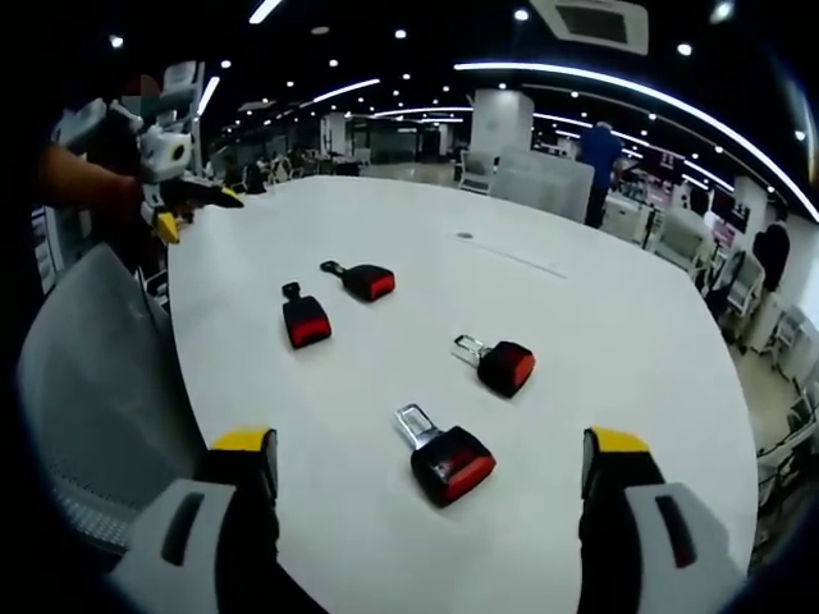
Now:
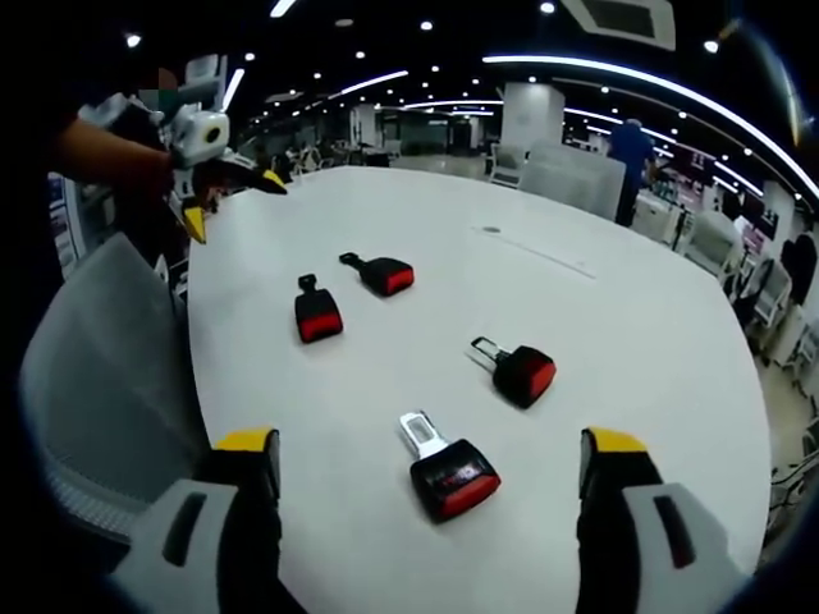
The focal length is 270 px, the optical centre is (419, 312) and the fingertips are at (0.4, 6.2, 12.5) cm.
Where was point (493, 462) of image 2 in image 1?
[487, 445]
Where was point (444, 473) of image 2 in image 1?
[443, 459]
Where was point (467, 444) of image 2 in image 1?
[461, 430]
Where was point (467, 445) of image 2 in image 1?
[461, 431]
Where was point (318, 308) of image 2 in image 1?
[305, 315]
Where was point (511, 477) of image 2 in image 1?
[504, 458]
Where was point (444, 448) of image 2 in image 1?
[440, 436]
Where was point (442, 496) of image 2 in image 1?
[445, 479]
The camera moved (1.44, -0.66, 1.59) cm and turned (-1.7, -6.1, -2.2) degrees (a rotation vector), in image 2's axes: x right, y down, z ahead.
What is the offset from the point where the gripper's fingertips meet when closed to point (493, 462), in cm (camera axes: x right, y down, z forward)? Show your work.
Same point in image 1: (487, 445)
Lens distortion: too large to triangulate
Depth ≈ 17.6 cm
Right of the camera ≈ 5.6 cm
Down from the camera ≈ 11.3 cm
From the fingertips = (right, down, depth) - fingertips = (5.6, 11.3, 17.6) - (0.4, 6.2, 12.5) = (5.2, 5.1, 5.1) cm
Would closing now pinch that exact spot? no
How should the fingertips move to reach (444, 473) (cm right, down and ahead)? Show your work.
Same point in image 1: (443, 459)
Lens distortion: large, but it mostly cancels out here
Without the rotation = (443, 459) rotated by (1.7, 6.1, 2.2) degrees = (466, 452)
Shift in x = 466 - 444 = 22 px
Pixels from centre = 466 - 419 = 47 px
Depth = (focal length × move right - pixels from centre × move ahead) / shift = (270 × 1.44 - 47 × 1.59) / 22 = (388.8 - 74.73) / 22 = 314.07 / 22 = 14.3 cm
Right of the camera ≈ 1.6 cm
Down from the camera ≈ 9.8 cm
From the fingertips = (right, down, depth) - fingertips = (1.6, 9.8, 14.3) - (0.4, 6.2, 12.5) = (1.2, 3.6, 1.8) cm
Would closing now pinch that exact spot? no
